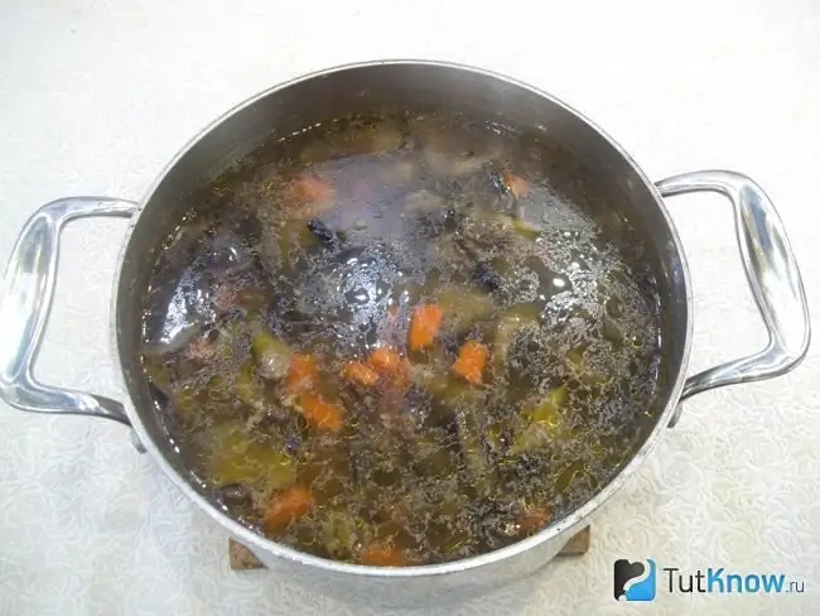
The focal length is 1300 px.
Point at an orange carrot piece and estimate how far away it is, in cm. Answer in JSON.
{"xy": [287, 508], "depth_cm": 55.8}
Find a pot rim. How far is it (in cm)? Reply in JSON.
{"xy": [428, 568], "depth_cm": 50.8}
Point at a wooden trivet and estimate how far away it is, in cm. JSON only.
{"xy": [251, 562], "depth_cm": 62.3}
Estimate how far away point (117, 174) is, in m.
0.757
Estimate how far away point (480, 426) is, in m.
0.572
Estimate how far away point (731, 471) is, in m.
0.660
